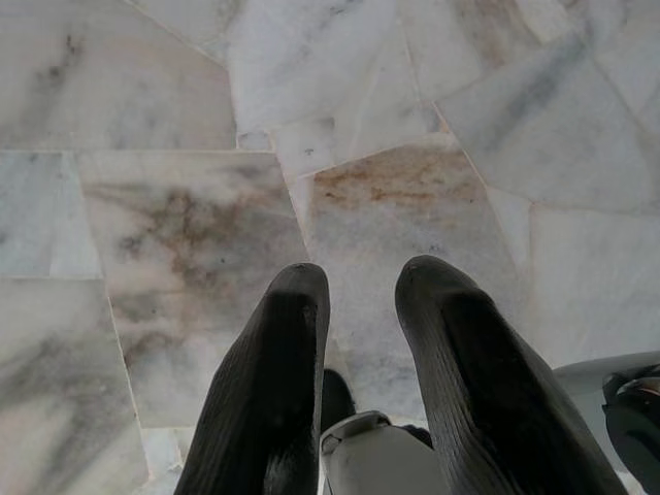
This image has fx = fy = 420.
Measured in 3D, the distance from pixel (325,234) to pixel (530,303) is 36 cm.
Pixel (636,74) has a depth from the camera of 78 cm.
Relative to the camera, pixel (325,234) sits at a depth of 68 cm.
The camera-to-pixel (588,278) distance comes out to 70 cm.
